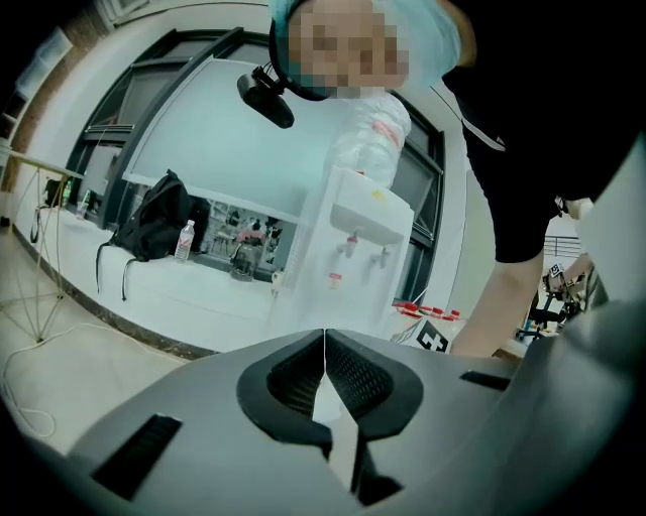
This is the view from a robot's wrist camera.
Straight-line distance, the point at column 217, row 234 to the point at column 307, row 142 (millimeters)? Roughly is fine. 929 mm
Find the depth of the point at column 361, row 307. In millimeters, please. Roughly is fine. 462 mm
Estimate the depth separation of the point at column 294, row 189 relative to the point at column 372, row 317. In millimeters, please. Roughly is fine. 533 mm
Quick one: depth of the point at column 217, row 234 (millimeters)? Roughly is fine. 915 mm
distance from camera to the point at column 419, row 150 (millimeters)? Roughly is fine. 1251 mm
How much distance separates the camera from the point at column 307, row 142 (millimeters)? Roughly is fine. 978 mm
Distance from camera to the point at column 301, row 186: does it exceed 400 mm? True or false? True
